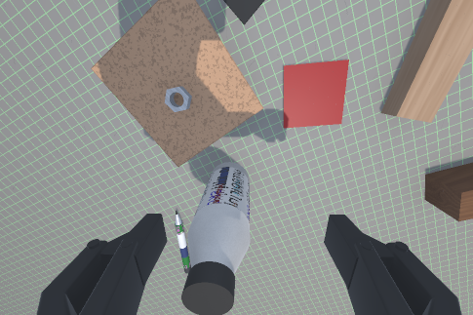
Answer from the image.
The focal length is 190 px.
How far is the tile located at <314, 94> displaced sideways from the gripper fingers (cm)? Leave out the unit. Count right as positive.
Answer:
+7.2
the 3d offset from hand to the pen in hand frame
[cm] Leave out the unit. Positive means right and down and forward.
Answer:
[-8.9, +13.3, +11.8]
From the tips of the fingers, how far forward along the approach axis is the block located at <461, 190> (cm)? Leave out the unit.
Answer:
8.4
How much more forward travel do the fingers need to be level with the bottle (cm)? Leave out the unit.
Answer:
0.7
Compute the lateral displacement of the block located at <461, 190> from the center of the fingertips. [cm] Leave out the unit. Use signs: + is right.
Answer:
+22.3
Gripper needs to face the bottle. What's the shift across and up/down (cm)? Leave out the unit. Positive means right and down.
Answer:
[-1.8, +1.7]
